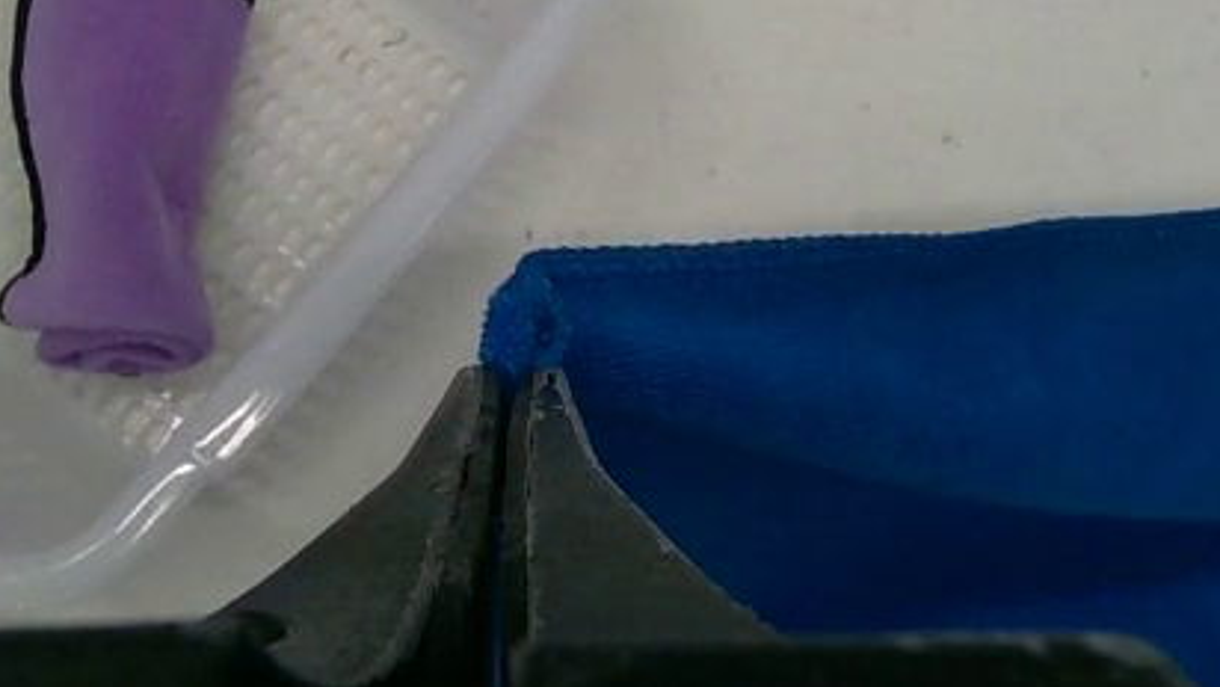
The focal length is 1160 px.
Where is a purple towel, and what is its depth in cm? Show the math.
Pixel: (131, 13)
Opposite edges: (17, 135), (216, 144)
Size in the image = √((216 − 17)² + (144 − 135)²) = 199 px
Actual size ≈ 6.0 cm
Distance = focal length × actual size ÷ size in the image = 1160 × 6.0 ÷ 199 = 35.0 cm
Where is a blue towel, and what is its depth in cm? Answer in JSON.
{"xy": [1203, 433], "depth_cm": 34.8}
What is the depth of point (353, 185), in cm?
40.3
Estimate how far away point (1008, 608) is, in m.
0.318
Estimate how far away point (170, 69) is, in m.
0.358
